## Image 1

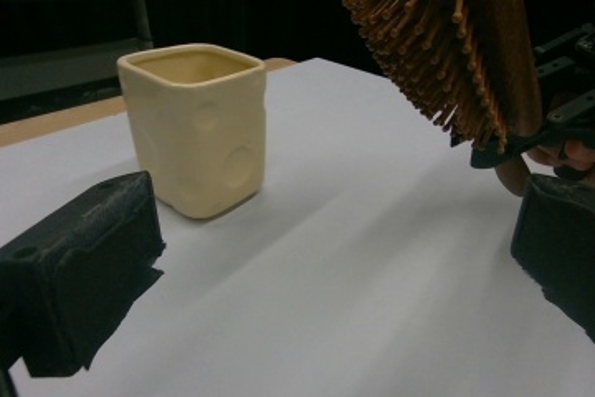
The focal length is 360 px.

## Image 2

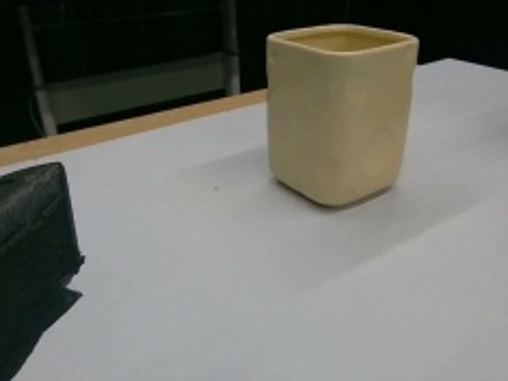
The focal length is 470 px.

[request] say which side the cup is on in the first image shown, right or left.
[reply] left
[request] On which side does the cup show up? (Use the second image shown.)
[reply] right
